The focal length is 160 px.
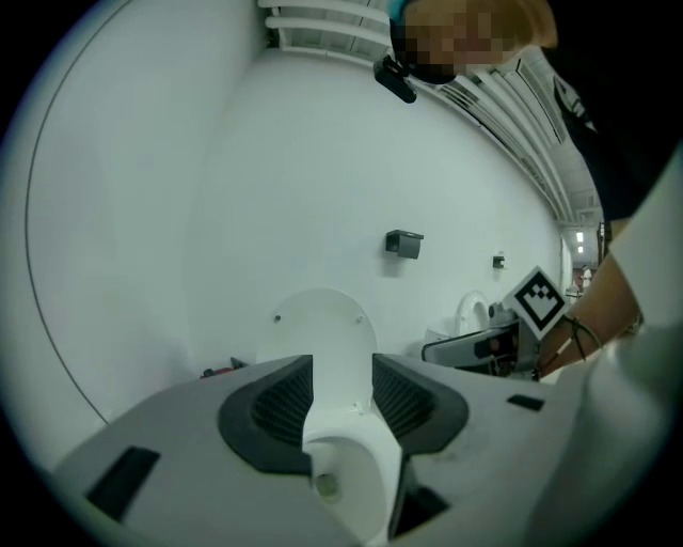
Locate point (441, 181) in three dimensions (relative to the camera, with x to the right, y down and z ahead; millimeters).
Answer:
(674, -632, 929)

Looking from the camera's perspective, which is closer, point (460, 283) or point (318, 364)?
point (318, 364)

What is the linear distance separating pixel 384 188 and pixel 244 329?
3.506 ft

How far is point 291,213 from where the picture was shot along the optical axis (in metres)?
0.732

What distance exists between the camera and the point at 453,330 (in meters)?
0.664

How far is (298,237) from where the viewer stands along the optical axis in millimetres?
751

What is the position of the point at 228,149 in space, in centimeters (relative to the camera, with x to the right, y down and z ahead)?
(-60.3, -64.7, 61.2)

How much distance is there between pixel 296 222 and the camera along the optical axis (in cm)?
74.1

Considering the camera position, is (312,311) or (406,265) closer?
(312,311)

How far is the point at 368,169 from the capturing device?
0.801m

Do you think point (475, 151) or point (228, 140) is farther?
point (475, 151)

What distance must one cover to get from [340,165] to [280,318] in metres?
0.795

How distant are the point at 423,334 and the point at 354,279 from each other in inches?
25.00

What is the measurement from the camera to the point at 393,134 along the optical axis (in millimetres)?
817

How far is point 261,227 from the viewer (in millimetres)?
704

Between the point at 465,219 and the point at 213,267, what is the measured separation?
163.1 cm

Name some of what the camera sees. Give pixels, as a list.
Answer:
- bowl (352, 482)

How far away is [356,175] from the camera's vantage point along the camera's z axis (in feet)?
2.589
